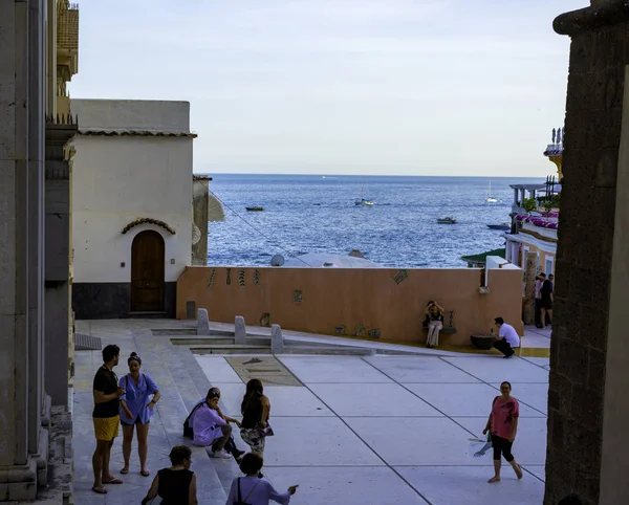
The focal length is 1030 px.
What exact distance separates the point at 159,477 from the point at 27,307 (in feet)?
5.77

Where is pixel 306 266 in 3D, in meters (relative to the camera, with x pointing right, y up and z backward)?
(-0.21, -0.38, -27.56)

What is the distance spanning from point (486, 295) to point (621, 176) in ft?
60.5

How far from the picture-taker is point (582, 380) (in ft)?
26.4

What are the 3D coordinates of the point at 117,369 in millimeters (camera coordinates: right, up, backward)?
(-3506, -2085, -18328)

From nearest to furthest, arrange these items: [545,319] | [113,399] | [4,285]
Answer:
1. [4,285]
2. [113,399]
3. [545,319]

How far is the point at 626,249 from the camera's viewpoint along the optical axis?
7.50 meters

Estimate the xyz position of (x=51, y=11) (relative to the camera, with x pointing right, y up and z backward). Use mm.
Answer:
(-3534, 3252, -13828)

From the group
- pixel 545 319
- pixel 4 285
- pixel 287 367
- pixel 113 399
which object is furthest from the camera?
pixel 545 319

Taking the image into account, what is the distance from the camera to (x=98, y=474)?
11164 millimetres

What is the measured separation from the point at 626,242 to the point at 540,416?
10.5 metres

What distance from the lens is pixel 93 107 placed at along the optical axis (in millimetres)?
24328

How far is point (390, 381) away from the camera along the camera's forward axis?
20.1 m

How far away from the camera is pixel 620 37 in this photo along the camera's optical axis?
300 inches

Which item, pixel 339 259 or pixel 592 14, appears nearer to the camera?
pixel 592 14

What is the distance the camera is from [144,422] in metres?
11.5

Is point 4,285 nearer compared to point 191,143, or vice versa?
point 4,285

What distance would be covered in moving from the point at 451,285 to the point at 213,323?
5987 mm

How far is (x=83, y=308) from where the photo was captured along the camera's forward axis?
24.0 m

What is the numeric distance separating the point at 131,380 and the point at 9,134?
4600 mm

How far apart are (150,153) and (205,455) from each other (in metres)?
12.6

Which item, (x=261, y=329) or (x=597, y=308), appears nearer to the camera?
(x=597, y=308)

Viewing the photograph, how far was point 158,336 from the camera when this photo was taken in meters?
22.3
